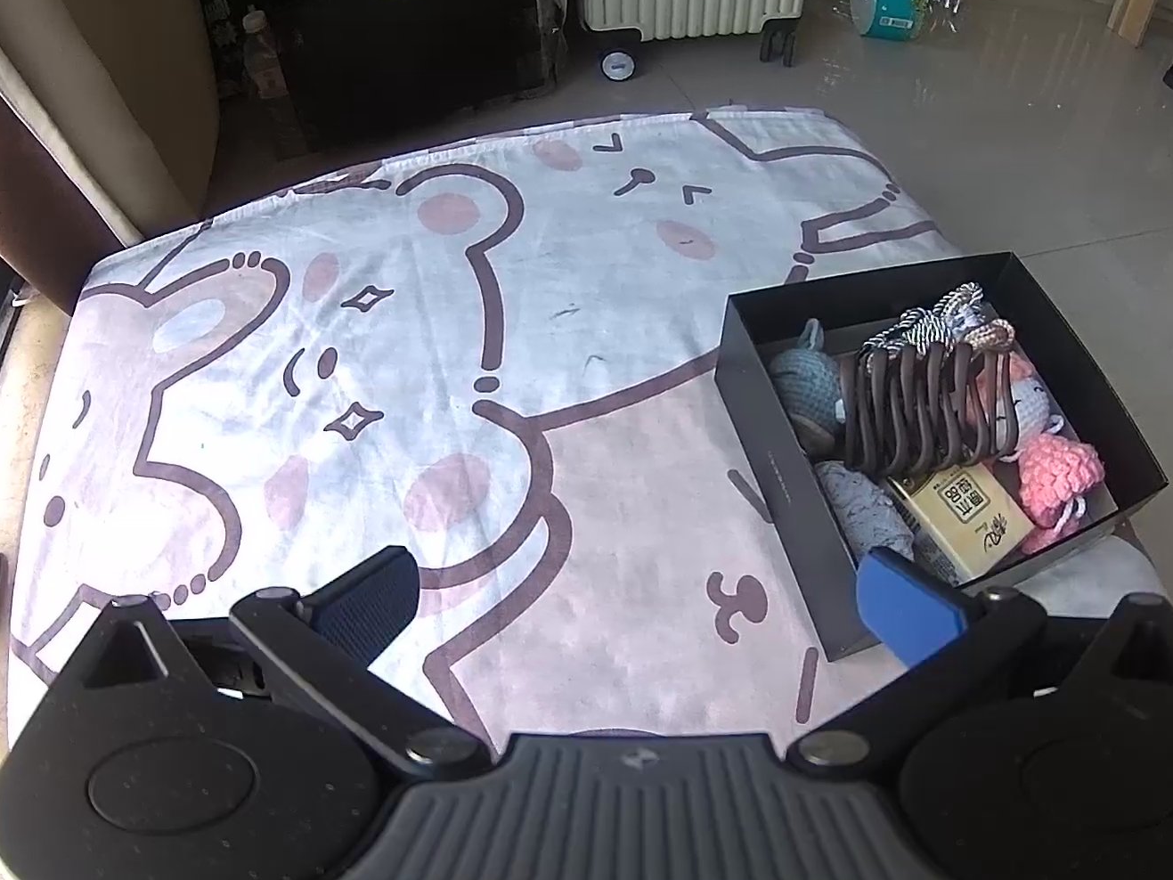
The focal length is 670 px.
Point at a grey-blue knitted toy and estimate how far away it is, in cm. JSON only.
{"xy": [805, 372], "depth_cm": 32.1}
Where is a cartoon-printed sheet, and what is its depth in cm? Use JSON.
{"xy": [453, 353], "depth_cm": 39.3}
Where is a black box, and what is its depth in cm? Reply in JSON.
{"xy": [850, 305], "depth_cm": 36.2}
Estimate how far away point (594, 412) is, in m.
0.370
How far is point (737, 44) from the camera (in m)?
0.986
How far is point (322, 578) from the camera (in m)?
0.309
